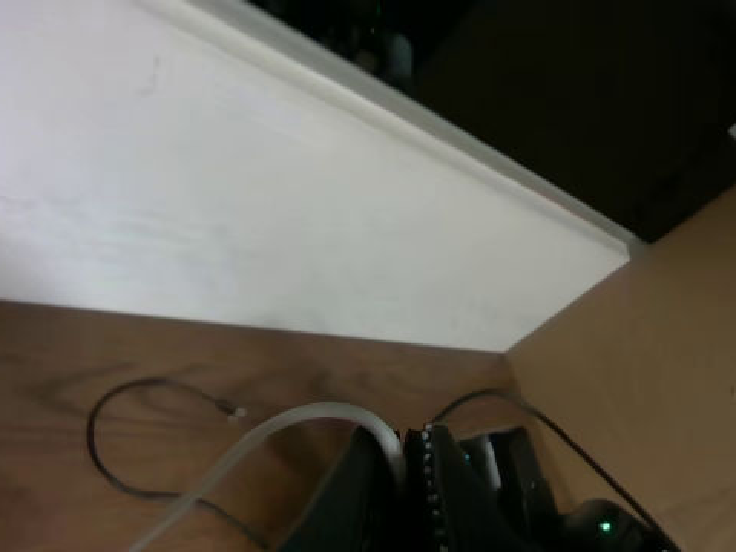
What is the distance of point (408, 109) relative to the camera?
52.9 cm

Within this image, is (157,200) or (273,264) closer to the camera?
(157,200)

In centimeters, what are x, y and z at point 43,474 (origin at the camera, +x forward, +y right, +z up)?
(46.1, -28.9, -17.7)

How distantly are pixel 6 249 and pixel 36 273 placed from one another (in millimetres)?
41

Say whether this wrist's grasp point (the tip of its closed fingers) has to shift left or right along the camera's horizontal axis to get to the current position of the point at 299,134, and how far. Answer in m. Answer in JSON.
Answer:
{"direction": "left", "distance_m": 0.069}

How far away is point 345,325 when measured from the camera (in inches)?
31.68

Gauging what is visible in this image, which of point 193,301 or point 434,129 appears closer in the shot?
point 434,129

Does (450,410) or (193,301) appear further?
(450,410)

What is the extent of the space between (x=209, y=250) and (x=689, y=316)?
808 millimetres

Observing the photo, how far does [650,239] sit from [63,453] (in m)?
0.99

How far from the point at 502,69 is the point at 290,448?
23.20 inches

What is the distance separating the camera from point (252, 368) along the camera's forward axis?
67.6cm

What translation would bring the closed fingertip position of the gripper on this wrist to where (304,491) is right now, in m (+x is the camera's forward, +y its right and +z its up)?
(0.513, -0.082, -0.227)

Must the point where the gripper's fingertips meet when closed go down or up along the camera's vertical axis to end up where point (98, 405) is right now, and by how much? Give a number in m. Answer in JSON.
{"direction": "down", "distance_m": 0.099}

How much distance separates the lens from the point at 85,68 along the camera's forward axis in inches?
14.75

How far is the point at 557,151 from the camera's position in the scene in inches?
31.81

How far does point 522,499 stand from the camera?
38.0 cm

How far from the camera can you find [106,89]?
15.41 inches

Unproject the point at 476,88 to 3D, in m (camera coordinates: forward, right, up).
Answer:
(0.700, 0.154, 0.268)

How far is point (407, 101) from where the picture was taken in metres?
0.54

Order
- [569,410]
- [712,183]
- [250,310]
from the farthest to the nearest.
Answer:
[569,410]
[712,183]
[250,310]

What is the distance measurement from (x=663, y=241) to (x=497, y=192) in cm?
47.5

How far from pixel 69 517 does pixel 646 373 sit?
894mm

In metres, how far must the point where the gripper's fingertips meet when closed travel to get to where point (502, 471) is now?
0.34

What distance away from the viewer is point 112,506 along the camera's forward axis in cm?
47.8

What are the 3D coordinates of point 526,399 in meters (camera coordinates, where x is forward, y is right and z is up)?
(1.069, 0.349, -0.271)

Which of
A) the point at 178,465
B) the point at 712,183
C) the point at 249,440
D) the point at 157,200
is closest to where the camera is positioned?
the point at 157,200
